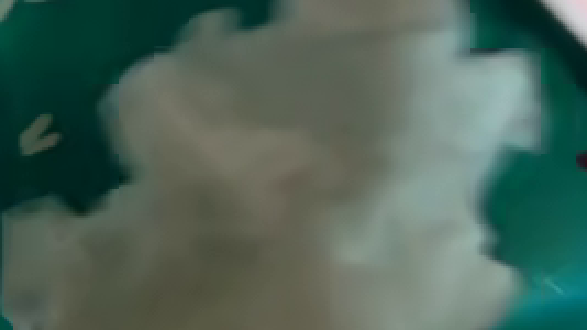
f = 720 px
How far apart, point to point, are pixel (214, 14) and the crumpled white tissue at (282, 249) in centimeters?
A straight line from pixel (214, 14) to the crumpled white tissue at (282, 249) would be 4 cm long.

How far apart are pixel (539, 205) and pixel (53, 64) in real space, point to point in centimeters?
The distance separating pixel (539, 205) and pixel (53, 64) is roughly 7 cm.

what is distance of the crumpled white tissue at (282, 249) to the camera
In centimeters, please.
From the lens, the crumpled white tissue at (282, 249) is about 7 cm away.

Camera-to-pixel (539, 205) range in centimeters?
The camera sees pixel (539, 205) at a depth of 10 cm.

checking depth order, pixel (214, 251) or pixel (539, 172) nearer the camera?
In the depth comparison of pixel (214, 251) and pixel (539, 172), the closer one is pixel (214, 251).

